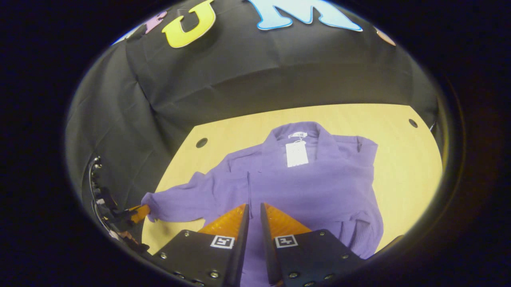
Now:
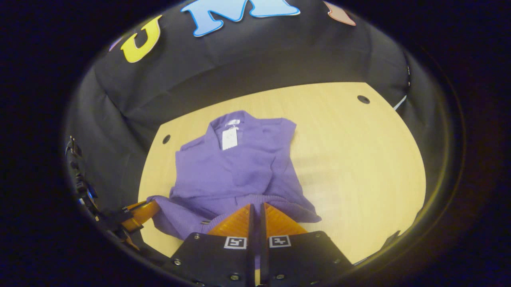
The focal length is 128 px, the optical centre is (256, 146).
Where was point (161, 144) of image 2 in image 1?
[194, 148]
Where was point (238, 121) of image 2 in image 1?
[304, 134]
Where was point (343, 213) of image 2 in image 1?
out of view
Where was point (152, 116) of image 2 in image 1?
[187, 114]
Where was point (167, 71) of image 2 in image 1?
[217, 63]
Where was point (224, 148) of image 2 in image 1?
[290, 164]
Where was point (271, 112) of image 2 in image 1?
[340, 128]
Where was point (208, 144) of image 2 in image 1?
[266, 157]
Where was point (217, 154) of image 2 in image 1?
[280, 170]
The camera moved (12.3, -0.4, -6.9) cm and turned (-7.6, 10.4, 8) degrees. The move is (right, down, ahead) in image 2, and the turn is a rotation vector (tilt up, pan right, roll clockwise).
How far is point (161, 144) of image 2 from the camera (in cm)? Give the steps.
Same point in image 1: (194, 148)
Lens distortion: too large to triangulate
Depth by eye ≈ 50.0 cm
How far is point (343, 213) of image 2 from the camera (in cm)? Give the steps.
Same point in image 1: out of view, so can't triangulate
Depth by eye ≈ 18.6 cm
